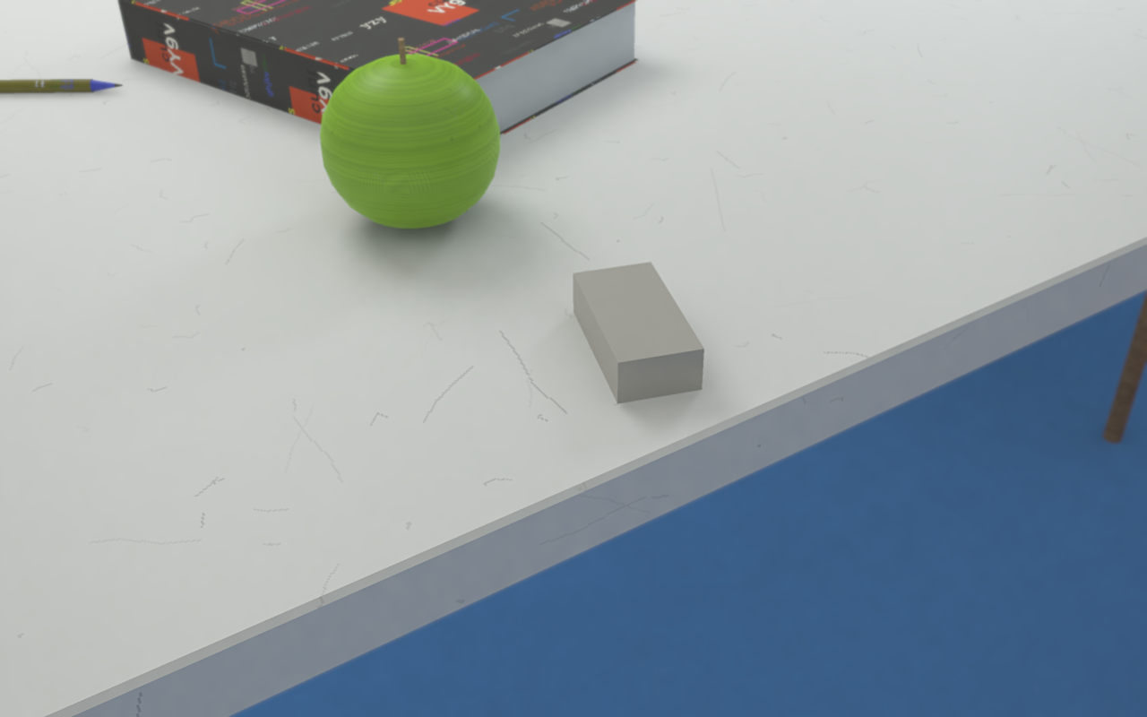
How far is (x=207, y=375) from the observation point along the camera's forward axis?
0.439 meters

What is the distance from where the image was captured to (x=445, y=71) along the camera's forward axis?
49.6cm

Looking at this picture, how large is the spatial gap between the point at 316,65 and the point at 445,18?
79 millimetres

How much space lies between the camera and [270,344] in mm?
454

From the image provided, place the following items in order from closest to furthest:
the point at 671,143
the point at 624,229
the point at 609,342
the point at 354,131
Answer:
1. the point at 609,342
2. the point at 354,131
3. the point at 624,229
4. the point at 671,143

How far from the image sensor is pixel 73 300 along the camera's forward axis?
0.481 meters

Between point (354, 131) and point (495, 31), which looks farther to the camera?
point (495, 31)

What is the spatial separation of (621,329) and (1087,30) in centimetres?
43.5

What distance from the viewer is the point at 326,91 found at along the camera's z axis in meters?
0.599

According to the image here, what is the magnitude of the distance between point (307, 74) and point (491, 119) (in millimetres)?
145

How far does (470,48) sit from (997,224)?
0.262m

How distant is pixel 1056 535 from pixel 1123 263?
4.310 feet

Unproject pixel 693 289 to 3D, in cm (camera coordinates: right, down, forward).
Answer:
(4.7, -2.7, 48.2)

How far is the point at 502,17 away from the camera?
0.635 meters

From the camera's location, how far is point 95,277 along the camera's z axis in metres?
0.495

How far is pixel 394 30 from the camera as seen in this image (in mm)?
621

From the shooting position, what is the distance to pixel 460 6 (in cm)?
65.0

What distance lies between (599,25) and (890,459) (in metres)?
1.336

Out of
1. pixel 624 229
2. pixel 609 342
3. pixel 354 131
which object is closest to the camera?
pixel 609 342

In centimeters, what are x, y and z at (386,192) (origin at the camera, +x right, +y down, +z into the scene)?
(-7.5, -6.6, 48.8)

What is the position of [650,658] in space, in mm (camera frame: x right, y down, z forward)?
(96, 377, 1537)

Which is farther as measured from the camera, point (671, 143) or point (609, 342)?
point (671, 143)
